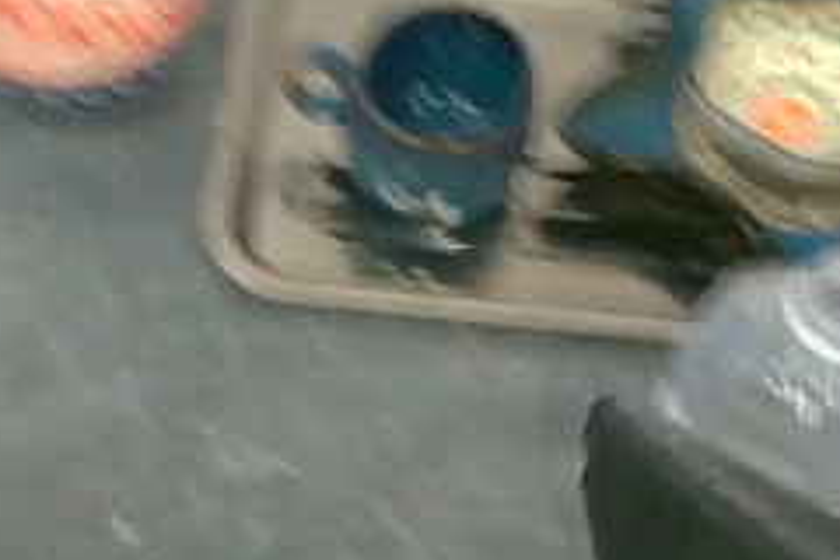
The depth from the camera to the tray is 59 cm.
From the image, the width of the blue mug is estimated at 8 cm.
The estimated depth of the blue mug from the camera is 61 cm.
